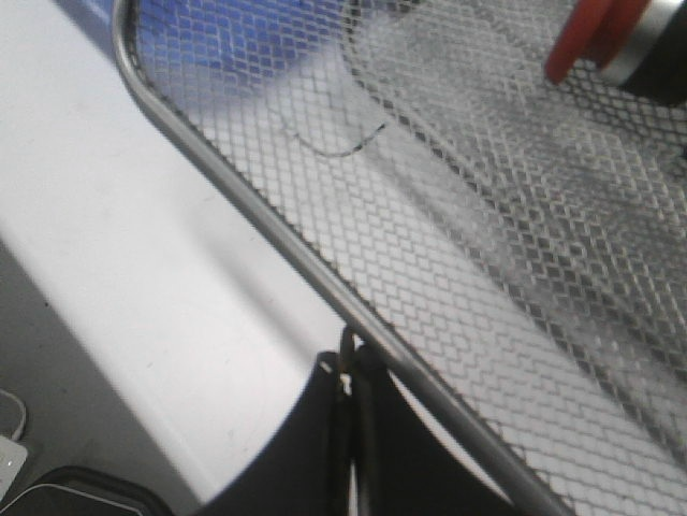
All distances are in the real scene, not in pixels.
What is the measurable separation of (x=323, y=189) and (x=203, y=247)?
2.16 inches

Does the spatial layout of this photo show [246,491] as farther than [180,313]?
No

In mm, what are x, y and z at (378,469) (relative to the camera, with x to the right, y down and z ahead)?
(5, 30, 71)

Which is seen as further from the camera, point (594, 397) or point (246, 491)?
point (594, 397)

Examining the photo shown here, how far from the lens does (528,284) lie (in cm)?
21.3

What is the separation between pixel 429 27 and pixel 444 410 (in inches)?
7.94

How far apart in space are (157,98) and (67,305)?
0.104m

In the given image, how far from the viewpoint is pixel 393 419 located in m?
0.083

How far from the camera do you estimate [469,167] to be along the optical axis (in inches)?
9.08

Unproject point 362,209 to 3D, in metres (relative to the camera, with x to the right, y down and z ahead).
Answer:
(0.009, -0.015, 0.221)

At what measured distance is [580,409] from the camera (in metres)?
0.196

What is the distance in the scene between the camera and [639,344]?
0.206 m

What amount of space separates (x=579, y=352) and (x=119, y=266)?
0.591 feet

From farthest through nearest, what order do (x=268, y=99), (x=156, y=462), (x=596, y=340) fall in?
(x=268, y=99) → (x=596, y=340) → (x=156, y=462)

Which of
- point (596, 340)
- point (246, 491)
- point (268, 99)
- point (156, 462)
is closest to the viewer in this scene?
point (246, 491)

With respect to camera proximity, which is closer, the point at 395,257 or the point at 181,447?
the point at 181,447

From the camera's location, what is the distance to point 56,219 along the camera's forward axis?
21.3cm

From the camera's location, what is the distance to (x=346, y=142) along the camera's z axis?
233 millimetres

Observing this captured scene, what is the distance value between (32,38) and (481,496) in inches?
10.59

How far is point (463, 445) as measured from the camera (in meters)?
0.116

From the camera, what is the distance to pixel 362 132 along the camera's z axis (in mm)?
235

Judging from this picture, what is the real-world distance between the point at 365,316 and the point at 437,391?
0.073 feet

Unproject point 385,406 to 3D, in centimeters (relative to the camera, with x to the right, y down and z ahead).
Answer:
(0.8, 2.7, 8.7)
